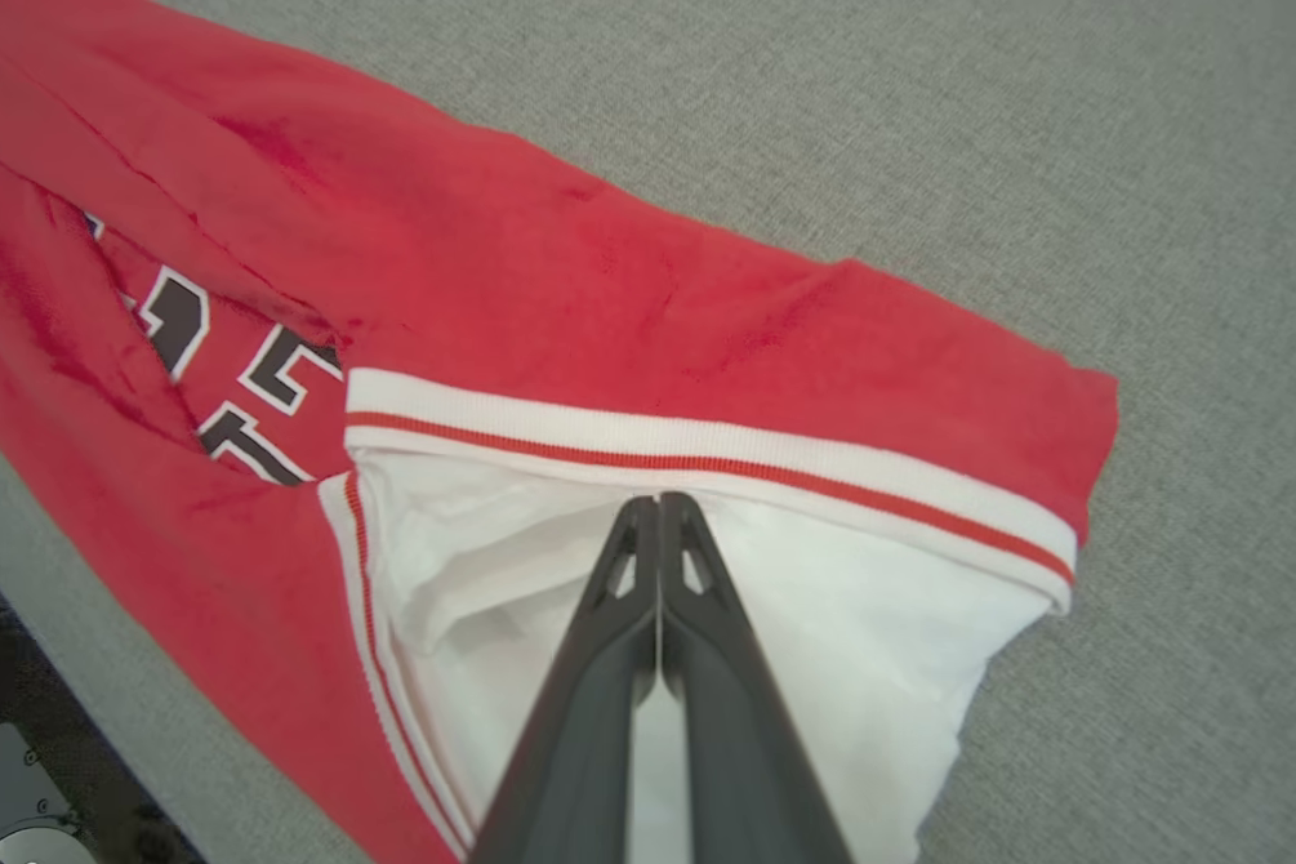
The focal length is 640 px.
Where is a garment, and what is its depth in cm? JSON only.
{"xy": [379, 472], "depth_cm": 13.8}
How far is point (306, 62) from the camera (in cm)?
18.0
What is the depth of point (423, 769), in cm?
13.3
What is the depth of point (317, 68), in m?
0.179
